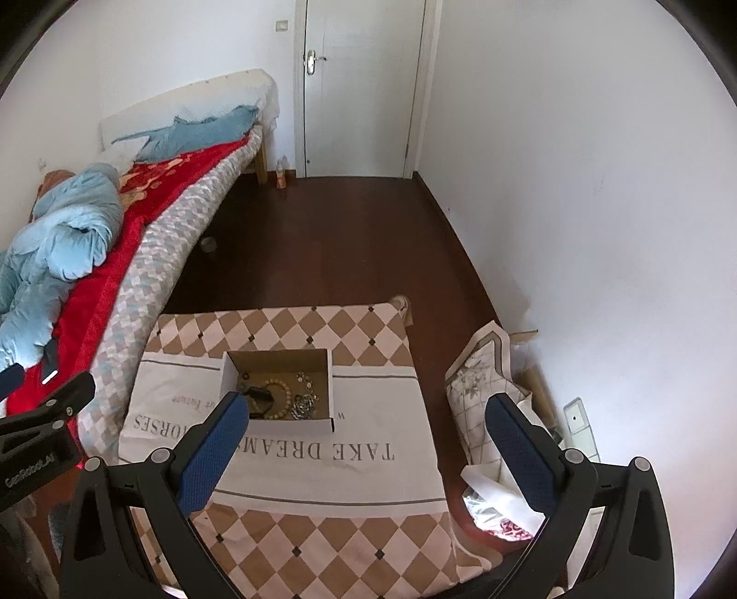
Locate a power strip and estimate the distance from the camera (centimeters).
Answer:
(580, 429), 59.1 centimeters

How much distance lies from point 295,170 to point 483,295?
67.17 inches

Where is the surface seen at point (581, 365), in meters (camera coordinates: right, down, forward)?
(0.611, 0.148, 0.630)

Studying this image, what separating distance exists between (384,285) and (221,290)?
777 mm

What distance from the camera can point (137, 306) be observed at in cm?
55.6

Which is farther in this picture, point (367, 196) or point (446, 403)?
point (367, 196)

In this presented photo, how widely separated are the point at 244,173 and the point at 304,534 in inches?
93.41

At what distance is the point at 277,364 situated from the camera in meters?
0.471

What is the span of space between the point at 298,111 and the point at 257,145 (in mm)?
495

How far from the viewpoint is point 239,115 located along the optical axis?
1.377m

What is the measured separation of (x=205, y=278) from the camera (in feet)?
4.154

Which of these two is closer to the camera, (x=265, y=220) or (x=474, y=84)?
(x=474, y=84)

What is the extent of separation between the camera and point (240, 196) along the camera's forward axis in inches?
72.71

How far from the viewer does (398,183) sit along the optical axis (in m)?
2.102

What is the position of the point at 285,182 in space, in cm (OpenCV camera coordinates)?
(-61.0, -98.8, 193.5)

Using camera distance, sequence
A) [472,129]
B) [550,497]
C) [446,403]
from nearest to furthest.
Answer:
[550,497] < [446,403] < [472,129]

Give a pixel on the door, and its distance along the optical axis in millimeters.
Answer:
(364, 88), 1534 millimeters

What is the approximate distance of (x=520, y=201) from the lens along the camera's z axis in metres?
0.879

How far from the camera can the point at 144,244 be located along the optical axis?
66.9cm
